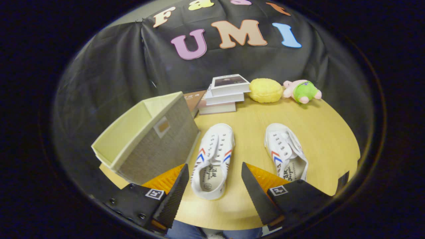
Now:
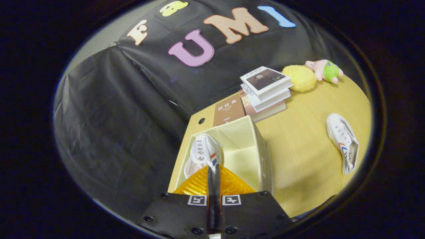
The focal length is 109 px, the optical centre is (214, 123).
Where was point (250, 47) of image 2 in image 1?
[240, 56]
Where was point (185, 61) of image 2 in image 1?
[179, 52]
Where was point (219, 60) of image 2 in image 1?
[207, 60]
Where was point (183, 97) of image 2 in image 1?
[163, 82]
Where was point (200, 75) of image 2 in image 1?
[186, 67]
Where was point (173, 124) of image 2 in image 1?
hidden
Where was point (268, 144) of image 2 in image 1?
[200, 133]
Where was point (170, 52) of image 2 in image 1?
[172, 41]
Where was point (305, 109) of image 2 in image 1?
[254, 115]
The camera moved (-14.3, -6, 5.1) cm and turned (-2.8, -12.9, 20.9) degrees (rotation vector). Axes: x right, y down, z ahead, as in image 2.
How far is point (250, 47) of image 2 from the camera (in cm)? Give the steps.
In image 1: (240, 56)
Lens distortion: too large to triangulate
Depth by eye: about 54.0 cm
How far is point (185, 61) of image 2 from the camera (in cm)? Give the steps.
In image 1: (179, 52)
Lens distortion: too large to triangulate
Depth by eye: about 69.4 cm
